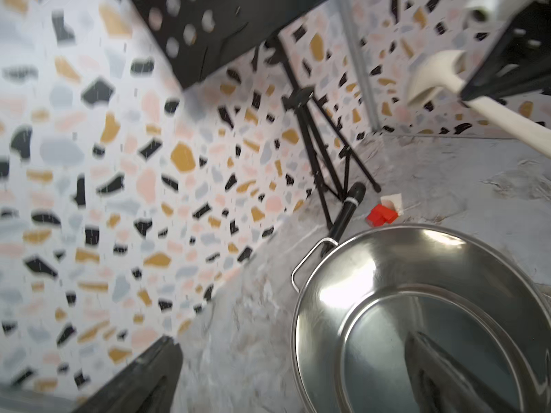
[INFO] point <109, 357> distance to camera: 22.7 inches
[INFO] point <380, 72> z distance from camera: 29.0 inches
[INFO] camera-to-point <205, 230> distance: 25.8 inches
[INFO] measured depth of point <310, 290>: 13.9 inches
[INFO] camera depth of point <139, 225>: 22.3 inches
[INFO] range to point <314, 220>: 27.3 inches
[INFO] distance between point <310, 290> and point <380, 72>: 28.1 inches
